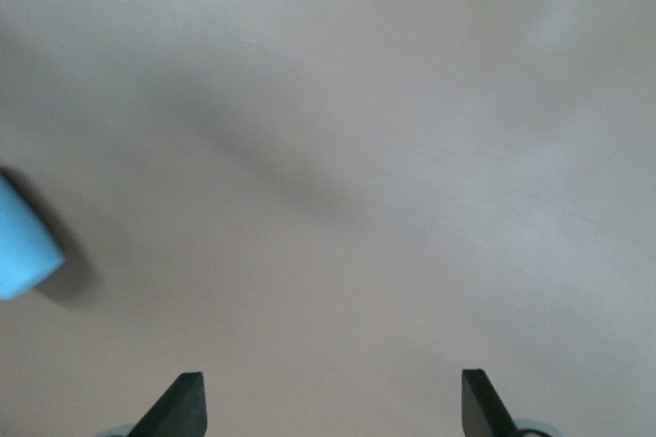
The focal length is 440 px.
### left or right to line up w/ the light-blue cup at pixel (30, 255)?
Going by the photo, left.

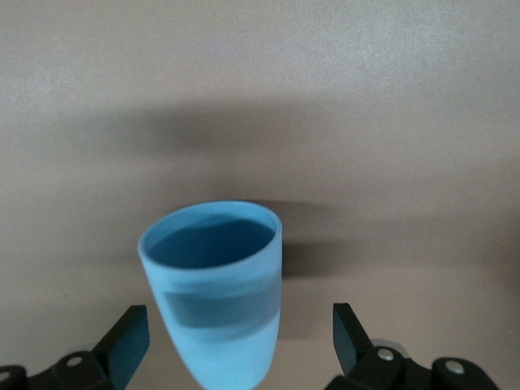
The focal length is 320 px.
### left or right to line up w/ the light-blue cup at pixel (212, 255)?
Going by the photo, left.

